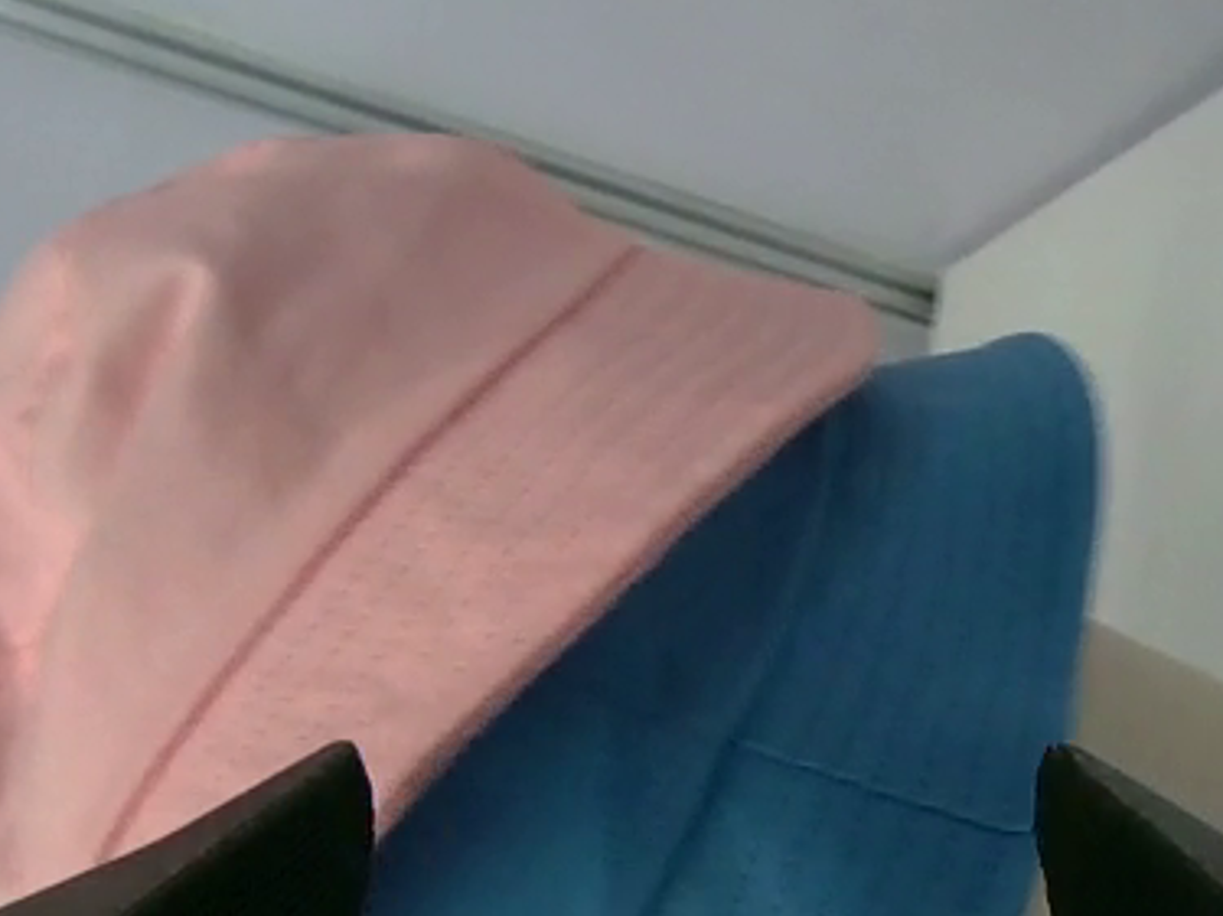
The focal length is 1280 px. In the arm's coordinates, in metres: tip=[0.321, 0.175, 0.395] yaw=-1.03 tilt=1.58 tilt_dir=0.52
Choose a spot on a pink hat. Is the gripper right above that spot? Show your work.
Pink hat: at (331, 422)
Where the gripper would land: right of the picture
Gap right in the picture: about -0.029 m
Gap up in the picture: about 0.068 m
Picture right, in the arm's axes = (cos(yaw), sin(yaw)) = (cos(-1.03), sin(-1.03)) = (0.515, -0.857)
Picture up, in the arm's axes = (-sin(yaw), cos(yaw)) = (0.857, 0.515)
Move = gap right * picture right + gap up * picture up = -0.029 * (0.515, -0.857) + 0.068 * (0.857, 0.515) = (0.043, 0.060) m
Goal = tip + move = (0.321, 0.175) + (0.043, 0.060) = (0.364, 0.235) m
Length of the move = sqrt(0.043^2 + 0.060^2) = 0.074 m
Lined up (within 0.02 m)? 0.074 >= 0.02, so no
